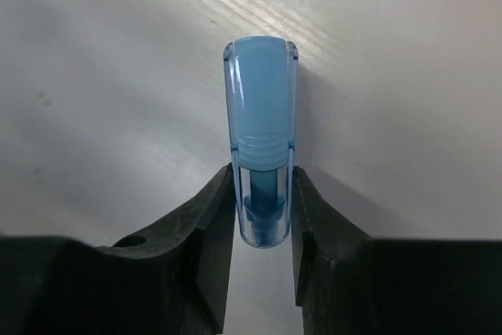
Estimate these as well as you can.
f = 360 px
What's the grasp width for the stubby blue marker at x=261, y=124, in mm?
roughly 25 millimeters
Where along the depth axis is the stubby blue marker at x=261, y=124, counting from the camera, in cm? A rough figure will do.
roughly 13 centimeters
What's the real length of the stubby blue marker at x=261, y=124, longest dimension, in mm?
roughly 84 millimeters
